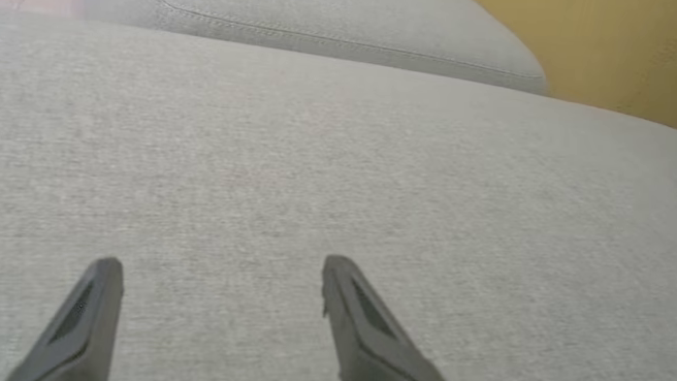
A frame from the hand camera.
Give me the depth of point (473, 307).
roughly 19.6 cm
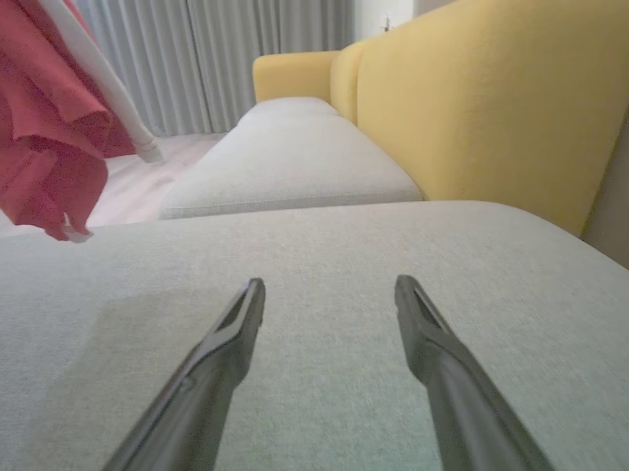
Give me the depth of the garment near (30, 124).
roughly 19.9 cm
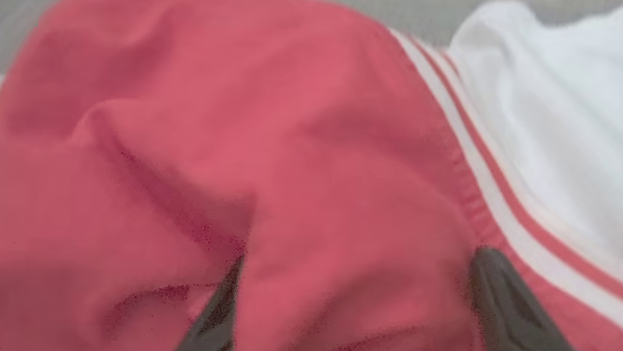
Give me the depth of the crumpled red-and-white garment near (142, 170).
roughly 10.2 cm
